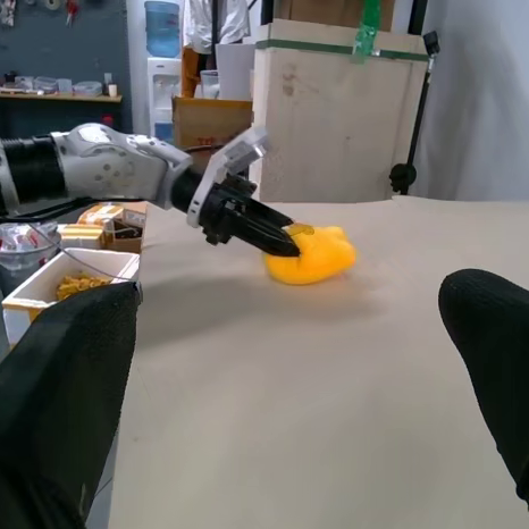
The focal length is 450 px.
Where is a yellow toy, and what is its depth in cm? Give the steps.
Position in the image: (327, 252)
Edge pixels: (310, 226), (310, 283)
Span in the image = 283 - 226 = 57 px
Actual span ~ 5.5 cm
Distance from the camera = focal length * actual span / span in the image = 450 * 5.5 / 57 = 43.4 cm
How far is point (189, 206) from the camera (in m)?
0.423
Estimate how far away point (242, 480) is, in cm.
24.1
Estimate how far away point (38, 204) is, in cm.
37.4
